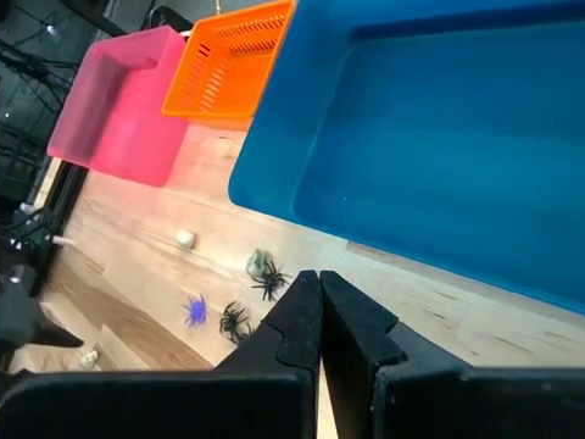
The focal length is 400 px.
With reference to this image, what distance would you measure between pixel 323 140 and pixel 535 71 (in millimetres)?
160

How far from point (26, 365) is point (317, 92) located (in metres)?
0.583

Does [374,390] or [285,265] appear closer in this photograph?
[374,390]

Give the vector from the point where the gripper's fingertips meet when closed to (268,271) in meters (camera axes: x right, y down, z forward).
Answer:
(-0.029, 0.026, 0.233)

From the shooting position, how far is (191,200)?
0.441m

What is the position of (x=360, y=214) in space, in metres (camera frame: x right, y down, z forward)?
(0.051, -0.004, 0.302)

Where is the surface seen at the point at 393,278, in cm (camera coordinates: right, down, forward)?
(6.9, 4.0, 27.2)

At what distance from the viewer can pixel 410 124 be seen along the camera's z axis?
297 mm

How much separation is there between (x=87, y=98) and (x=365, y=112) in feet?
1.629

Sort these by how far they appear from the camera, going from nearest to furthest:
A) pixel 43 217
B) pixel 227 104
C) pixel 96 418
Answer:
pixel 96 418 < pixel 227 104 < pixel 43 217

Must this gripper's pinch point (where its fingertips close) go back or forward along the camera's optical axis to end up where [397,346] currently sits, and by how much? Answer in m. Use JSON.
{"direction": "back", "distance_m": 0.045}

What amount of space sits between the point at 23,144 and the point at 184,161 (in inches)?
137.15

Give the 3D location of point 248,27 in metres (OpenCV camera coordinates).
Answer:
(-0.045, -0.196, 0.400)

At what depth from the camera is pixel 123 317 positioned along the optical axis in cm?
45.7

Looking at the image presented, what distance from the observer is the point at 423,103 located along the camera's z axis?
0.295m

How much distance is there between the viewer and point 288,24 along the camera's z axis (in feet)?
1.049

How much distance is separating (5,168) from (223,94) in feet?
11.538

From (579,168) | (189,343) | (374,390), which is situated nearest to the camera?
(374,390)

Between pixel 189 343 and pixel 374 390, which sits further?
pixel 189 343

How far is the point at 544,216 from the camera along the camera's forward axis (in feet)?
0.741

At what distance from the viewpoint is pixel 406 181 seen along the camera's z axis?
28.7cm

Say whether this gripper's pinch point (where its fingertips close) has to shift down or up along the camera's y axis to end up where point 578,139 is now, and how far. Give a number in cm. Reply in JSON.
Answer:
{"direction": "up", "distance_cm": 6.4}

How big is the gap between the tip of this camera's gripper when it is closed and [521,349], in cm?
16.5

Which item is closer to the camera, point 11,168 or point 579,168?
point 579,168

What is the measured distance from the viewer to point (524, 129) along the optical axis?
246 millimetres

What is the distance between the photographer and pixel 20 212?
0.719 m
